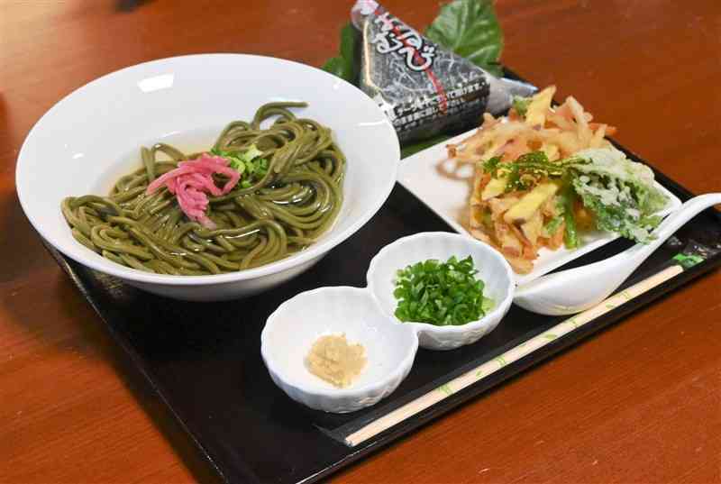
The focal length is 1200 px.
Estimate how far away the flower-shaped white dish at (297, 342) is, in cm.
63.3
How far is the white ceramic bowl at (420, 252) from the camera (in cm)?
66.9
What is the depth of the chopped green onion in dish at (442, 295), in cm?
64.8
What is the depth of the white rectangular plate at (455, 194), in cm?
75.3
